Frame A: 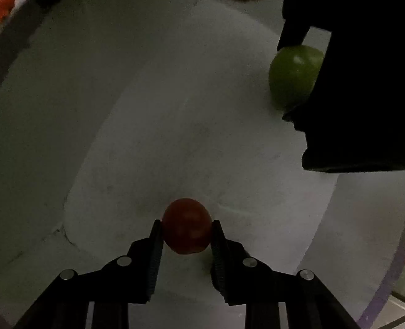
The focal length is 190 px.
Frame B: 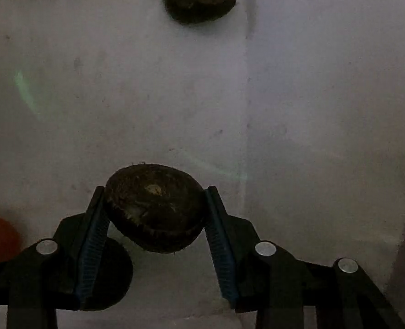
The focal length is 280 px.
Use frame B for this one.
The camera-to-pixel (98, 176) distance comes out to 0.14m.
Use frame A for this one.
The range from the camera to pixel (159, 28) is 0.16m.
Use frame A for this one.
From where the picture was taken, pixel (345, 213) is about 0.17m away.
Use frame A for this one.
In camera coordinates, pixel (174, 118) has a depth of 0.16m.
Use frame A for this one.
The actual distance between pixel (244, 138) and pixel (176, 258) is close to 0.13m.
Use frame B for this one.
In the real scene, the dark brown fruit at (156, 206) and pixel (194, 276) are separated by 0.08m, point to point.
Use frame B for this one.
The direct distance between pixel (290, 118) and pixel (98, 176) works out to 0.10m.
